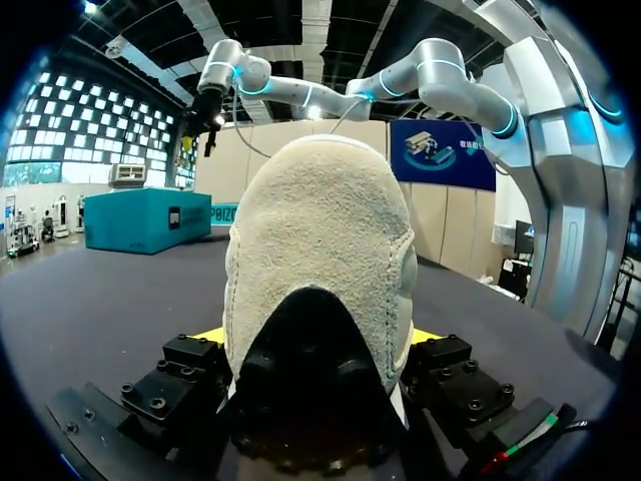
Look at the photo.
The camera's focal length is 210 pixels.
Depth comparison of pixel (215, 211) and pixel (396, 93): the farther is pixel (215, 211).
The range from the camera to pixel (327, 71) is 165 in.
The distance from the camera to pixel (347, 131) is 80 in.
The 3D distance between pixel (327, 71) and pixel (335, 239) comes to 242 in.
